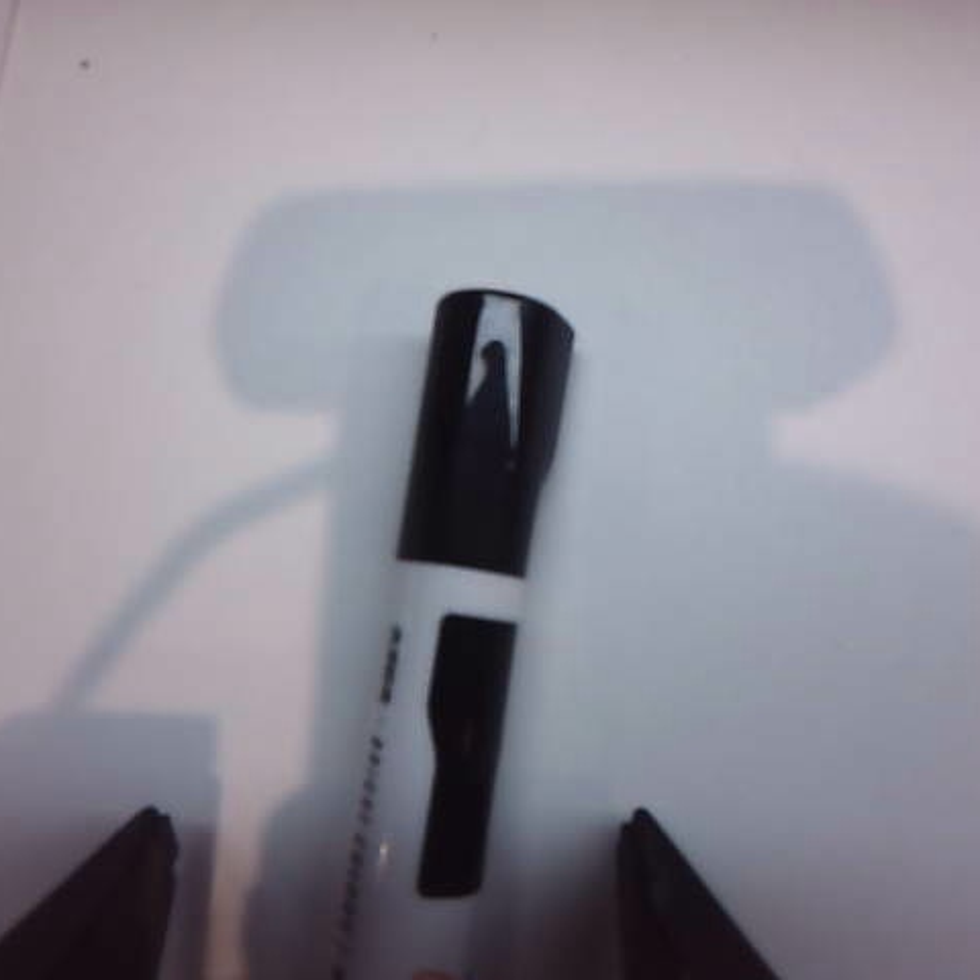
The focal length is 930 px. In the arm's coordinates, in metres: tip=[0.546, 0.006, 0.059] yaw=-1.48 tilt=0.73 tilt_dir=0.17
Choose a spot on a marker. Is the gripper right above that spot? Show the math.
Marker: pixel (499, 358)
Going straight down, the gripper lands at: (406, 844)
Error right in the picture ≈ 0.009 m
Error up in the picture ≈ 0.053 m
Picture right, in the arm's axes = (cos(yaw), sin(yaw)) = (cos(-1.48), sin(-1.48)) = (0.091, -0.996)
Picture up, in the arm's axes = (-sin(yaw), cos(yaw)) = (0.996, 0.091)
Move = error right × picture right + error up × picture up = 0.009 × (0.091, -0.996) + 0.053 × (0.996, 0.091) = (0.054, -0.004) m
New position = tip + move = (0.546, 0.006) + (0.054, -0.004) = (0.600, 0.002) m
Distance to move = √(0.054² + (-0.004)²) = 0.054 m
Lined up (within 0.02 m)? 0.054 ≥ 0.02, so no
